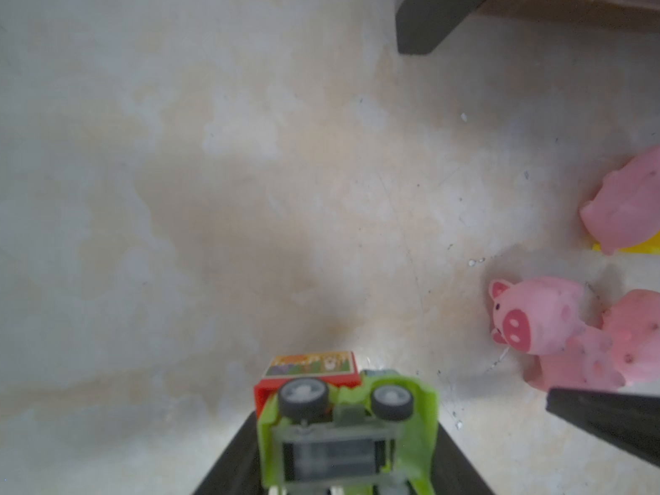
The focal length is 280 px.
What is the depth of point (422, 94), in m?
0.121
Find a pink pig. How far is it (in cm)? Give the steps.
Pixel: (645, 192)
Opposite edges: (625, 165), (656, 232)
Size in the image = √((656 - 625)² + (232 - 165)²) = 74 px
Real size ≈ 3.4 cm
Distance from the camera = focal length · real size / size in the image = 280 · 3.4 / 74 = 12.9 cm
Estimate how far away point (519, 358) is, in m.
0.151
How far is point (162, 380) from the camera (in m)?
0.101
